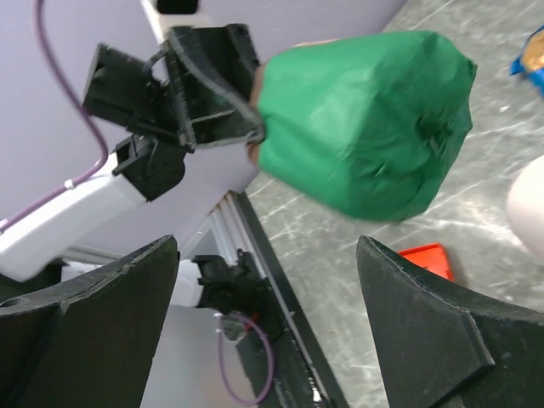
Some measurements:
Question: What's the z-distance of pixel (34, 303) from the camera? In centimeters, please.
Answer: ~7.3 centimetres

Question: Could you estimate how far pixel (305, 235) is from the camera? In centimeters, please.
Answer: ~63.2 centimetres

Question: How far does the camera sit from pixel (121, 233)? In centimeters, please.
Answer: ~80.3 centimetres

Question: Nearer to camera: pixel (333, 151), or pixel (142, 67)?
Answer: pixel (333, 151)

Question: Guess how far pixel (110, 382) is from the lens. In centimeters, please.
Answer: ~9.2 centimetres

